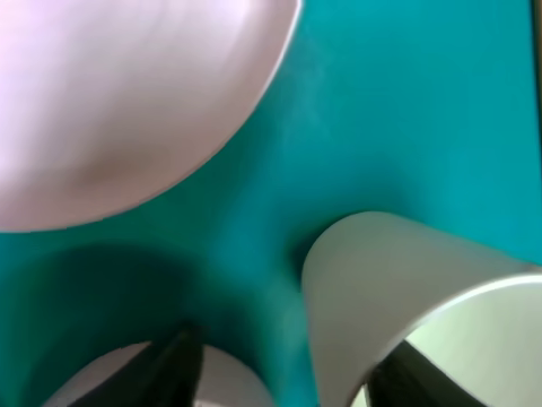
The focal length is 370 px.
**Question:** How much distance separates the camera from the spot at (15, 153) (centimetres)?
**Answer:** 13.3

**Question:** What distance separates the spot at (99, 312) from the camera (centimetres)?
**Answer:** 15.6

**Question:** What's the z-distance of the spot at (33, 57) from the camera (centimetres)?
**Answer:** 12.7

